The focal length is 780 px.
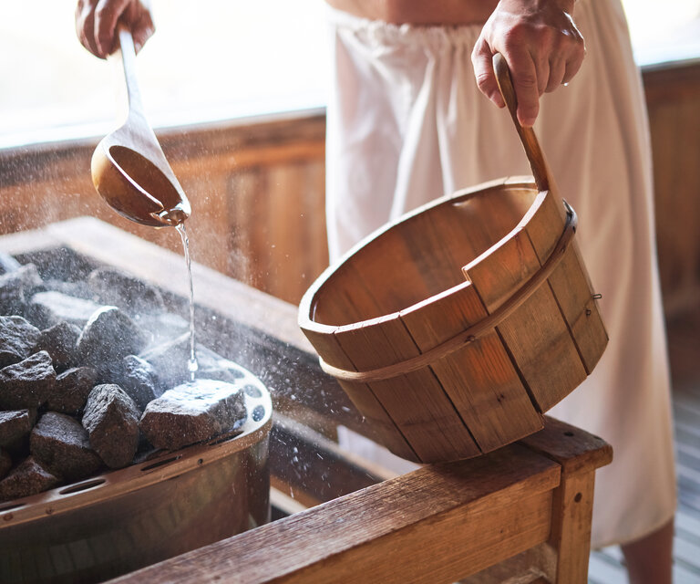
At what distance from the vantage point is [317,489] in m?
0.82

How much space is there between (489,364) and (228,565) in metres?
0.28

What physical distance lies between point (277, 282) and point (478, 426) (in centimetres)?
52

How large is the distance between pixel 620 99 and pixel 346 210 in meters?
0.49

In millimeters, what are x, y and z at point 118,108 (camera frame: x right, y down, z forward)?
(-304, -241, 1016)

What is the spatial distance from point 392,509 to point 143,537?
0.24 metres

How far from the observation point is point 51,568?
70 cm

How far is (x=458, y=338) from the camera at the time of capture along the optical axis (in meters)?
0.67

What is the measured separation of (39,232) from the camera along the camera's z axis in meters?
1.11

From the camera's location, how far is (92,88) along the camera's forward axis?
6.75ft

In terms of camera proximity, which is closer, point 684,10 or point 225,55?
point 225,55

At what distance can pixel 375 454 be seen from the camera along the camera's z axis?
4.05 feet

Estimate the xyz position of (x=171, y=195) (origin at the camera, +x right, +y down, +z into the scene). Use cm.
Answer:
(-22, -12, 95)

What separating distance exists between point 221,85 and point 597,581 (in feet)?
5.47

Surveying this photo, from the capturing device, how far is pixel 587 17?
4.09 ft

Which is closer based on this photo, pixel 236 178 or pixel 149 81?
pixel 236 178

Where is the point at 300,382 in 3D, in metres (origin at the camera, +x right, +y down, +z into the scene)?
(-0.06, 0.12, 1.00)

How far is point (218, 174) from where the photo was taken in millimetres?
1277

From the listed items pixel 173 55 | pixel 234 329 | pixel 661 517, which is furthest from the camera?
pixel 173 55

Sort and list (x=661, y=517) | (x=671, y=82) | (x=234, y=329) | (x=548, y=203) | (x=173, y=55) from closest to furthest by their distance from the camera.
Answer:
(x=548, y=203) → (x=234, y=329) → (x=661, y=517) → (x=173, y=55) → (x=671, y=82)

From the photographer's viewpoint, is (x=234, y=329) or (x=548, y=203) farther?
(x=234, y=329)

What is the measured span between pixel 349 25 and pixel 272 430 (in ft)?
2.45

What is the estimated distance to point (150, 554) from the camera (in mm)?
743
